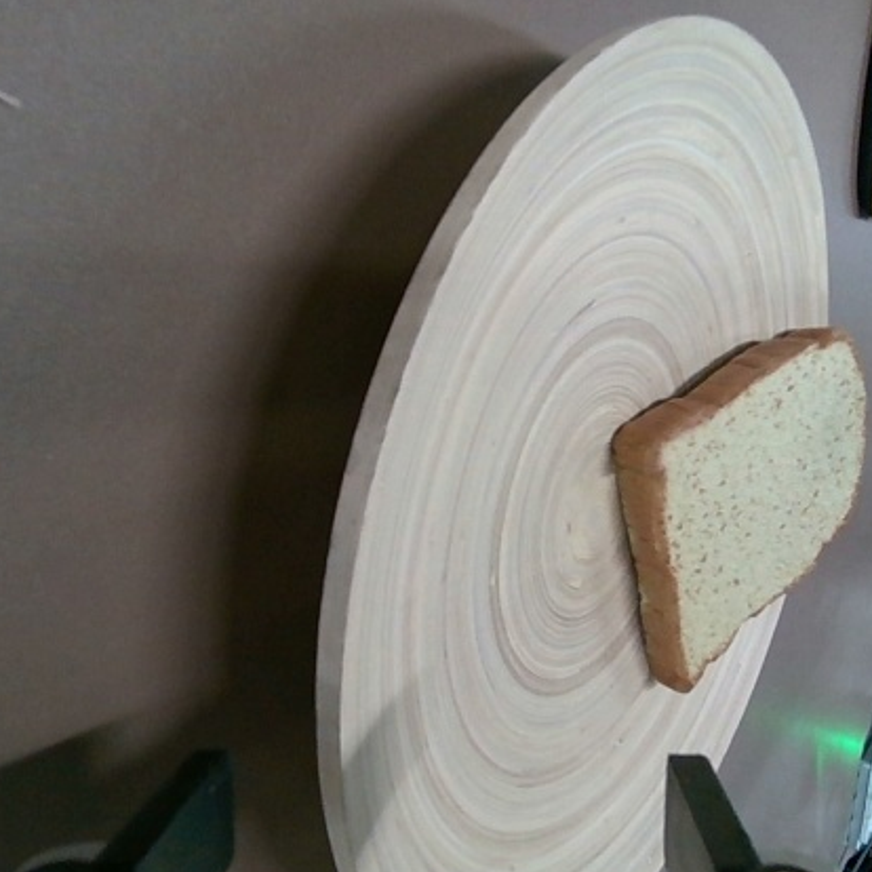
As seen in the photo, from the gripper the stiff wooden plate at pixel column 632, row 232 is off to the right.
the on-screen vertical direction for getting the stiff wooden plate at pixel column 632, row 232 to the bread at pixel column 740, row 468 is down
For horizontal centring in the image, the bread at pixel column 740, row 468 has to move to the left.
